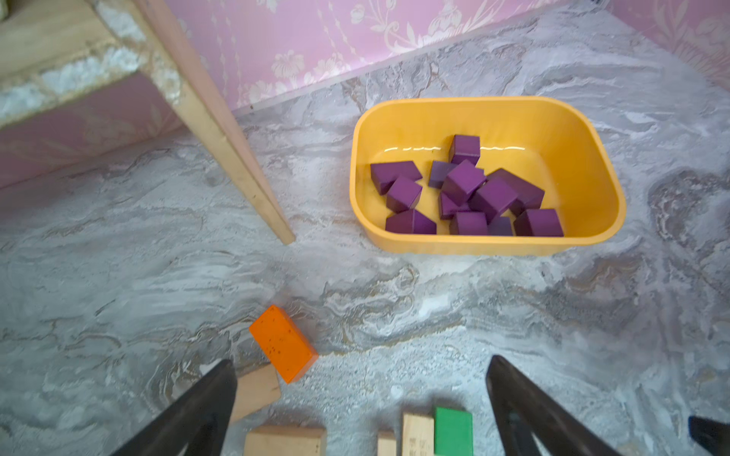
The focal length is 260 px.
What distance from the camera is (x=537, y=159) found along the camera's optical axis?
319 mm

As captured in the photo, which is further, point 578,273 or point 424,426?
point 578,273

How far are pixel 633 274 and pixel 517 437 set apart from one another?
0.292m

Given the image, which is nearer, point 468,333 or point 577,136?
point 468,333

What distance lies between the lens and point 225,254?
0.974ft

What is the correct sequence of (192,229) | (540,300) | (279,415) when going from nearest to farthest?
1. (279,415)
2. (540,300)
3. (192,229)

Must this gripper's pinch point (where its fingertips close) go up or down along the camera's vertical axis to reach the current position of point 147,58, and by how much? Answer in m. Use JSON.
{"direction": "up", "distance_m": 0.119}

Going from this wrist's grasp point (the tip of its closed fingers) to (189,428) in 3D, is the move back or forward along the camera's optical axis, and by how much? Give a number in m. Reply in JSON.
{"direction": "back", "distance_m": 0.025}

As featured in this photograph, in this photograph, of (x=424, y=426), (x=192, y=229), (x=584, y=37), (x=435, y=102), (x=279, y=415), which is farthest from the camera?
(x=584, y=37)

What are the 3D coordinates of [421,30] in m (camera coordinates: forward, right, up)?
(0.438, 0.101, 0.310)

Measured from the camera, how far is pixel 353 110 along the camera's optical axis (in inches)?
15.08

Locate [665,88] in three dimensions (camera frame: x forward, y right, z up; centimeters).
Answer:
(36.3, 43.1, 18.0)

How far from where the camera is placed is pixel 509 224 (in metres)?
0.272

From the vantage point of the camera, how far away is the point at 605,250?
0.272 metres

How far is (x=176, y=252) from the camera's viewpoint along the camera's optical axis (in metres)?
0.302

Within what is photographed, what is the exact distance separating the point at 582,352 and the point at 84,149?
2.198ft

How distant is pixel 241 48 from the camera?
0.356 m

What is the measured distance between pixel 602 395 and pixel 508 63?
0.422 meters

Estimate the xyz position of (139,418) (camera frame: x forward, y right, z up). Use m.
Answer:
(0.234, -0.203, -0.167)

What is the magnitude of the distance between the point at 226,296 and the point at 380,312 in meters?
0.166

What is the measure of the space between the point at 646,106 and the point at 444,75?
0.276m

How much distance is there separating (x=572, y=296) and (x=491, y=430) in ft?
0.475

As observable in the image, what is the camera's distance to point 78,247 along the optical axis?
31.2 centimetres

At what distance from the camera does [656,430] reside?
0.209m

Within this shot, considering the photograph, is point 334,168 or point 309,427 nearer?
point 309,427

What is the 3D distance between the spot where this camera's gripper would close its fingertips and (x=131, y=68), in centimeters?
15.4

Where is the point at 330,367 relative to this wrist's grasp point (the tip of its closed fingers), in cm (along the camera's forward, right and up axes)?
(14.6, -2.9, -7.6)
